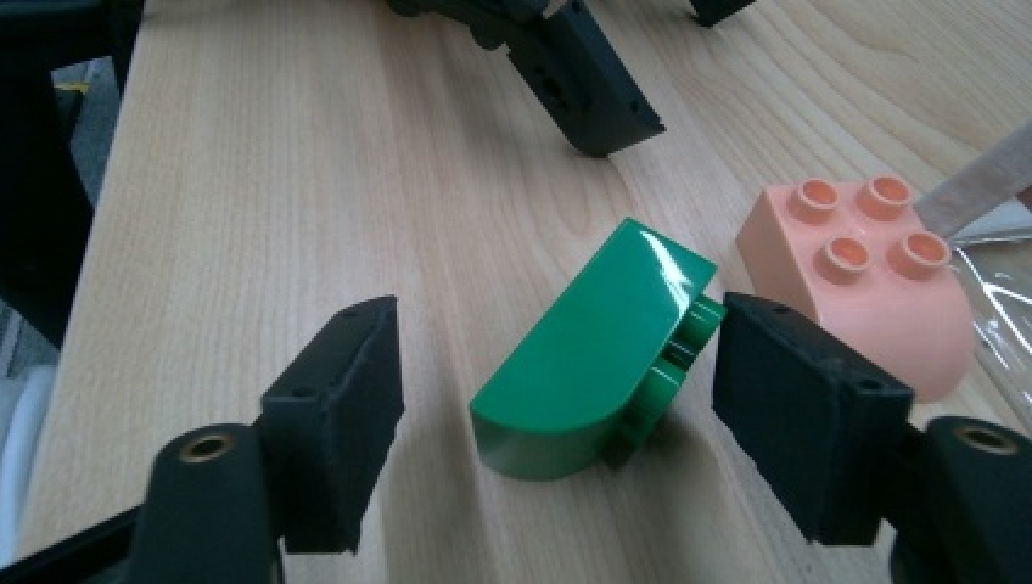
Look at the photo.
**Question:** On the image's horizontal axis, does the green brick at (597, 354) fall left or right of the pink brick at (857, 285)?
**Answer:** left

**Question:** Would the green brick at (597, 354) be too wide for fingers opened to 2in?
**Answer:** no

